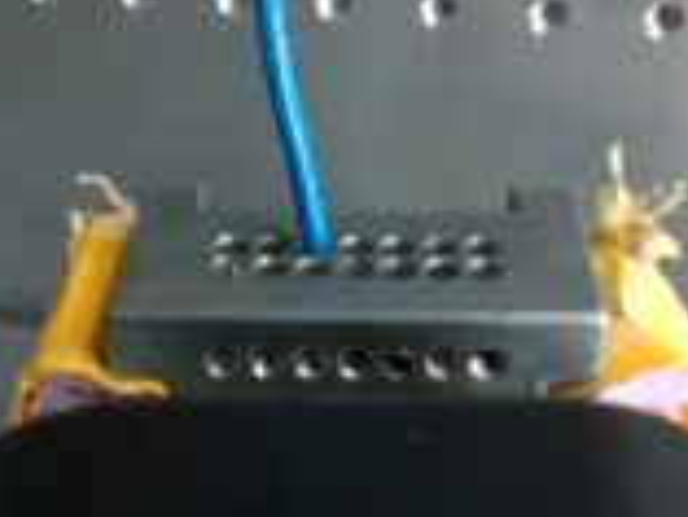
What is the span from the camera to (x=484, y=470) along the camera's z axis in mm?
82

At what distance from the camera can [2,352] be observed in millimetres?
286

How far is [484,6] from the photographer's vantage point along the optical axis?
235 millimetres

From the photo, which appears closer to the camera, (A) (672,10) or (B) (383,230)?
(B) (383,230)

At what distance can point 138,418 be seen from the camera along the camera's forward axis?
0.285 ft

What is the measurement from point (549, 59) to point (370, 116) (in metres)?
0.036

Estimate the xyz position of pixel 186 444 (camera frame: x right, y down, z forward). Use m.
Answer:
(-0.010, 0.012, 0.085)

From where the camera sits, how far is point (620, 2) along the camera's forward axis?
0.228 metres

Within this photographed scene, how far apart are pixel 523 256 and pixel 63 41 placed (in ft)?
0.535

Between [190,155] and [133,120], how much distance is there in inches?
0.53

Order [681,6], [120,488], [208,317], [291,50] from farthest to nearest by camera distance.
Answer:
[291,50] > [681,6] > [208,317] > [120,488]

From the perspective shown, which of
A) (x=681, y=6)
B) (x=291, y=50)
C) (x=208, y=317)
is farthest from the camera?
(x=291, y=50)

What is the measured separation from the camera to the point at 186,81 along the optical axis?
0.839 ft

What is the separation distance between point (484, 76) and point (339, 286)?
0.130 metres

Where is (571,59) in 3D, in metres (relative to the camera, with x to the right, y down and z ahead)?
(0.041, -0.036, 0.234)

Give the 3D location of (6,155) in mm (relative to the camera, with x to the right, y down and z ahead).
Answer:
(-70, -21, 272)

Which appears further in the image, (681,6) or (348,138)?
(348,138)

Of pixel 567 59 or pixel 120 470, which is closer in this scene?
pixel 120 470

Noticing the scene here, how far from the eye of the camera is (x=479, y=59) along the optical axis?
23.8cm

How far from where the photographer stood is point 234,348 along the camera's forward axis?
11.6 cm

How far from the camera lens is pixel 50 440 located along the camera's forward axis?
0.279 feet
